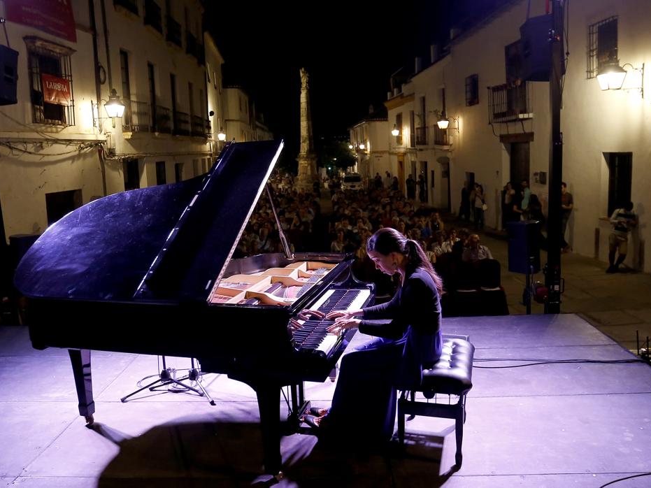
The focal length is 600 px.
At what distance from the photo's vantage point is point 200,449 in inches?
152

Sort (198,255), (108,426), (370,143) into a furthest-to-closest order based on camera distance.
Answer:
(370,143)
(108,426)
(198,255)

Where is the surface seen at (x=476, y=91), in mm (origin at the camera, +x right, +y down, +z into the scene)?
(4454, -4513, 17878)

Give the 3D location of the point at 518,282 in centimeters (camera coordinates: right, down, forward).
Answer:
(317, 64, 999)

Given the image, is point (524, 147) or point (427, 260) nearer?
point (427, 260)

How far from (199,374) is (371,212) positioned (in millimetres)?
9257

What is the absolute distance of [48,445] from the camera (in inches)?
157

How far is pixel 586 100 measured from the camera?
37.8ft

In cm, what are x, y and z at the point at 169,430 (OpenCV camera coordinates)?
(-109, 130, 414)

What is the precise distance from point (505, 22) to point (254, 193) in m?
13.6

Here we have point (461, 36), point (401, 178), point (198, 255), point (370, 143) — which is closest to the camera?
point (198, 255)

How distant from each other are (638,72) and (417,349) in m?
8.40

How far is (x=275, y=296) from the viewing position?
180 inches

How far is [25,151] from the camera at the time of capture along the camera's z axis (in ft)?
32.4

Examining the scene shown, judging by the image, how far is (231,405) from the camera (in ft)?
14.8

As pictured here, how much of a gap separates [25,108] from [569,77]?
10.3m

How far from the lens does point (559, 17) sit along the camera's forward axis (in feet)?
20.6

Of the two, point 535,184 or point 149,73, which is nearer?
point 535,184

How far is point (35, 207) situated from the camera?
10.3 meters

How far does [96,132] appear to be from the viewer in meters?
12.5

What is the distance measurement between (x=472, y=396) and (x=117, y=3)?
13.0m

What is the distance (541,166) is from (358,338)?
9.17 meters

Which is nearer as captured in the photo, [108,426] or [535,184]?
[108,426]
